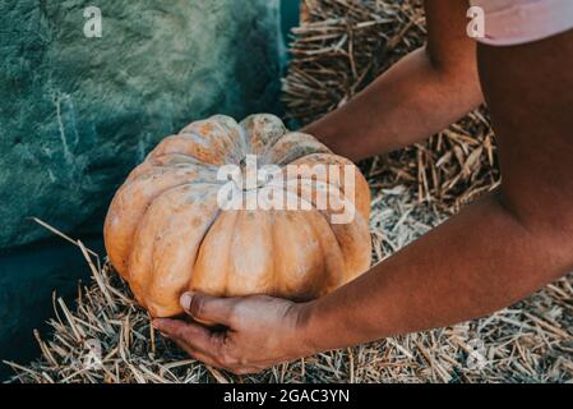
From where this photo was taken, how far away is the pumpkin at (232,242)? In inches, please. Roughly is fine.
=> 50 inches.
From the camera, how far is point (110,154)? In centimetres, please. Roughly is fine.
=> 153 centimetres.
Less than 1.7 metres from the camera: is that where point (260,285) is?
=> Yes.
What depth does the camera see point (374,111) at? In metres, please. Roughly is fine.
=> 1.53 metres.
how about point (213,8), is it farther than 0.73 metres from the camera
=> Yes.
